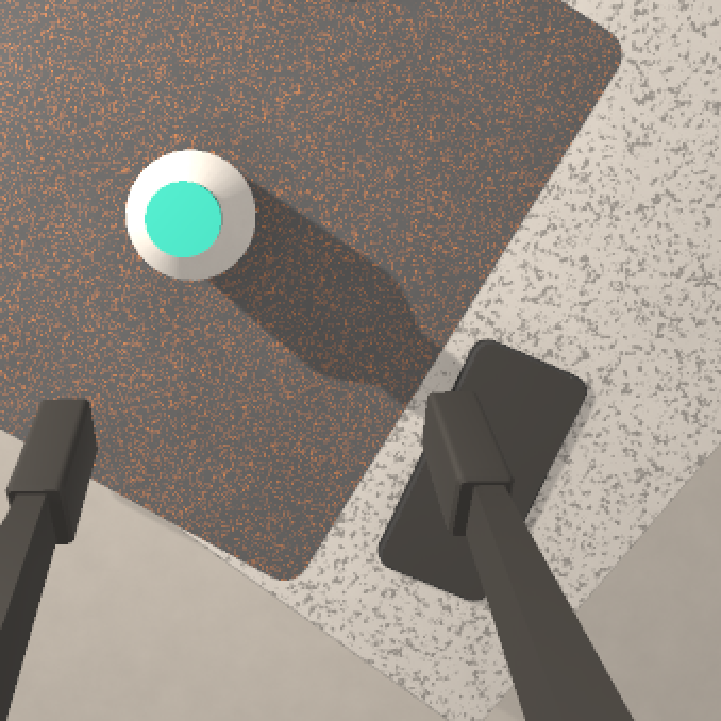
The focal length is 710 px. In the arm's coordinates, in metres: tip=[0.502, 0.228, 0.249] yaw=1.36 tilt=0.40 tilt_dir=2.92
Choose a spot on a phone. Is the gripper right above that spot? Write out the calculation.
Phone: pixel (528, 439)
Going straight down, the gripper lands at: (252, 253)
Error right in the picture ≈ 0.160 m
Error up in the picture ≈ -0.111 m
Picture right, in the arm's axes = (cos(yaw), sin(yaw)) = (cos(1.36), sin(1.36)) = (0.209, 0.978)
Picture up, in the arm's axes = (-sin(yaw), cos(yaw)) = (-0.978, 0.209)
Move = error right · picture right + error up · picture up = 0.160 · (0.209, 0.978) + (-0.111) · (-0.978, 0.209) = (0.142, 0.133) m
Goal = tip + move = (0.502, 0.228) + (0.142, 0.133) = (0.644, 0.361) m
Distance to move = √(0.142² + 0.133²) = 0.195 m
Lined up (within 0.02 m)? 0.195 ≥ 0.02, so no
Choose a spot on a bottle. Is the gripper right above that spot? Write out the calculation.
Bottle: pixel (190, 215)
Going straight down, the gripper lands at: (252, 253)
Error right in the picture ≈ -0.024 m
Error up in the picture ≈ 0.027 m
Picture right, in the arm's axes = (cos(yaw), sin(yaw)) = (cos(1.36), sin(1.36)) = (0.209, 0.978)
Picture up, in the arm's axes = (-sin(yaw), cos(yaw)) = (-0.978, 0.209)
Move = error right · picture right + error up · picture up = -0.024 · (0.209, 0.978) + 0.027 · (-0.978, 0.209) = (-0.031, -0.018) m
Goal = tip + move = (0.502, 0.228) + (-0.031, -0.018) = (0.471, 0.210) m
Distance to move = √((-0.031)² + (-0.018)²) = 0.036 m
Lined up (within 0.02 m)? 0.036 ≥ 0.02, so no
